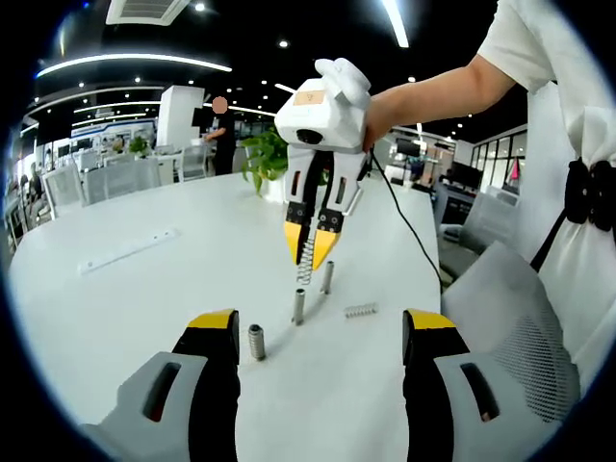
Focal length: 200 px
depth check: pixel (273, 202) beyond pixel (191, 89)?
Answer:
Nope.
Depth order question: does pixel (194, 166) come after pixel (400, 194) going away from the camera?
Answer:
Yep.
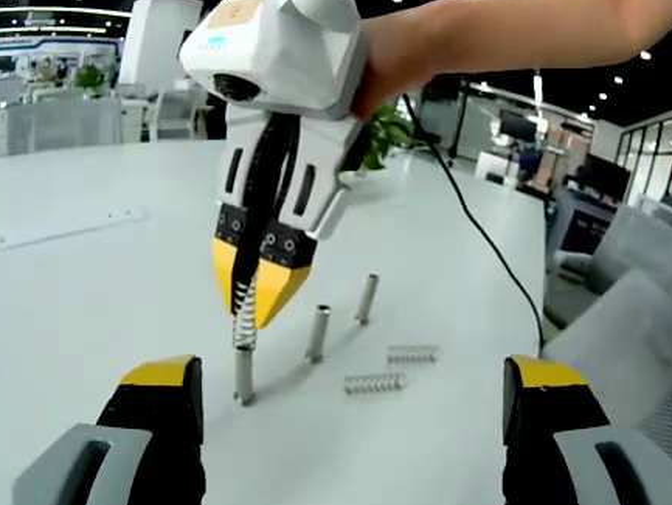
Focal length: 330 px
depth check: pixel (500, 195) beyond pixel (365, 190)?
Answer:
Yep.
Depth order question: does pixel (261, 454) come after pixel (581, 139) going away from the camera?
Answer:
Nope.
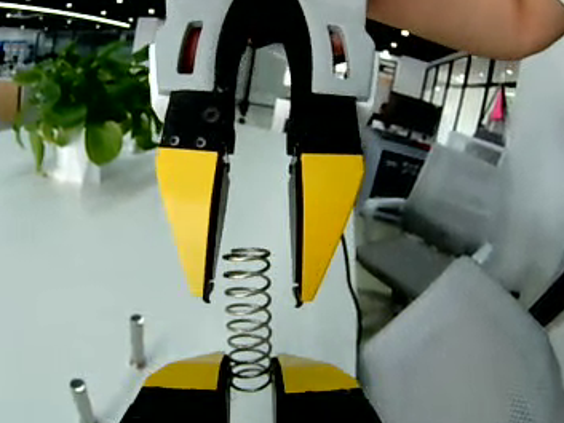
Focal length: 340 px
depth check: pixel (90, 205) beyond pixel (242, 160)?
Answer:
Nope.
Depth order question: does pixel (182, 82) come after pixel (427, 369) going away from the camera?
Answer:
Nope.
